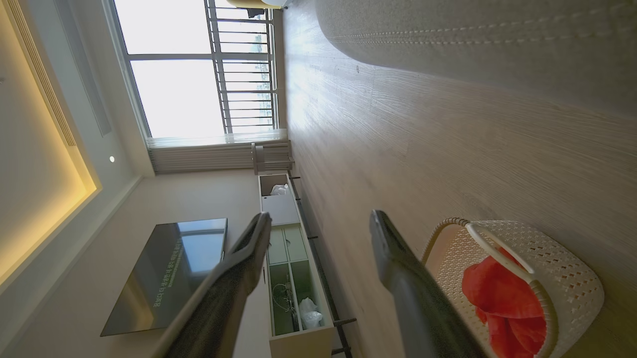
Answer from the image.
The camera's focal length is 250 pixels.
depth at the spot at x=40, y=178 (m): 2.2
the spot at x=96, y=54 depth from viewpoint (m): 2.7
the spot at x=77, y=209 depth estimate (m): 2.5
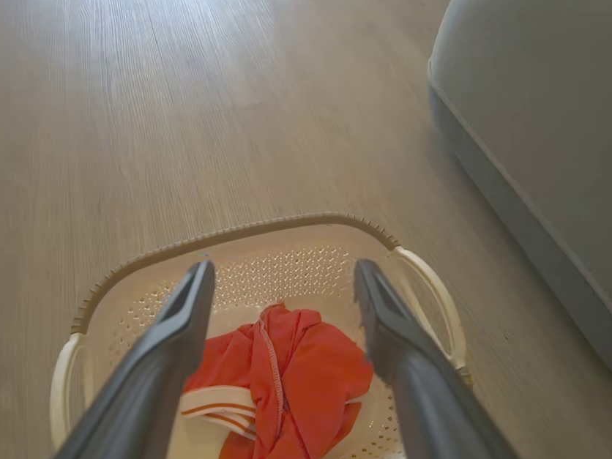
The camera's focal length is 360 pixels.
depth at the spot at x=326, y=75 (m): 0.7
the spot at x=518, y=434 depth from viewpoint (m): 0.4
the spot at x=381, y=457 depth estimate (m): 0.3
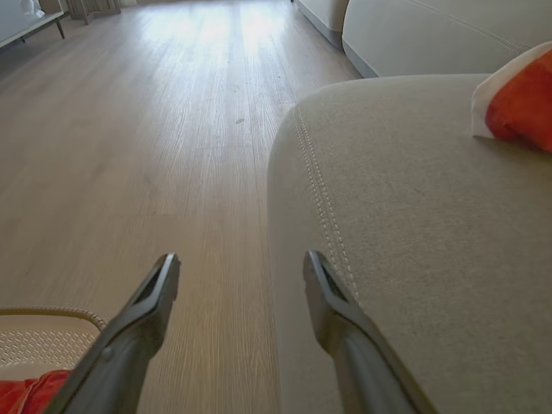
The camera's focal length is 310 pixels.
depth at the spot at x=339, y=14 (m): 1.4
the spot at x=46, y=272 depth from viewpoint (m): 0.6
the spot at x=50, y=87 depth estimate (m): 1.3
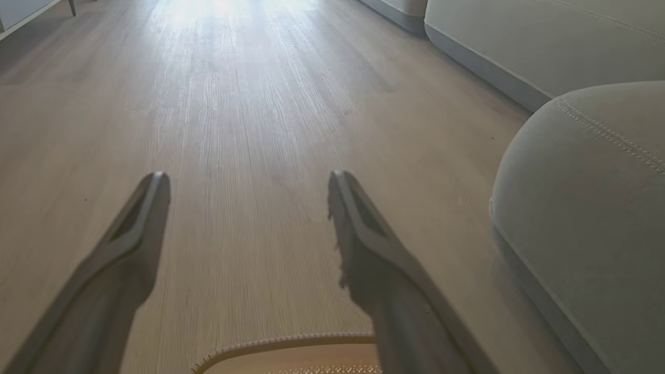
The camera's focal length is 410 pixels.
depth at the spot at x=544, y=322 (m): 0.7
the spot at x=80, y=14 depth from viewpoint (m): 2.1
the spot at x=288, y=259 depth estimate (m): 0.8
